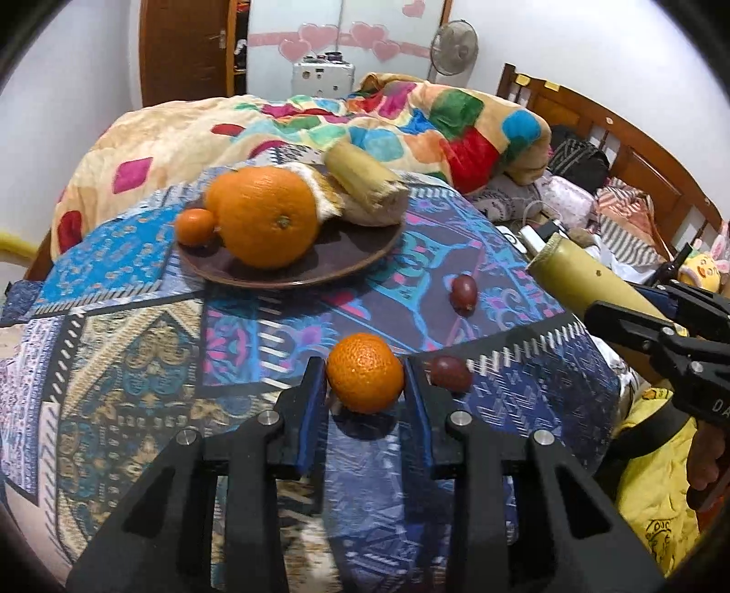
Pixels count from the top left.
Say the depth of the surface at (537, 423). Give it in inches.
That's 5.1 in.
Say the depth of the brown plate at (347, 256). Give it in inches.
That's 7.8 in.
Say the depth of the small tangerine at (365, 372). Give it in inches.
That's 4.2 in.
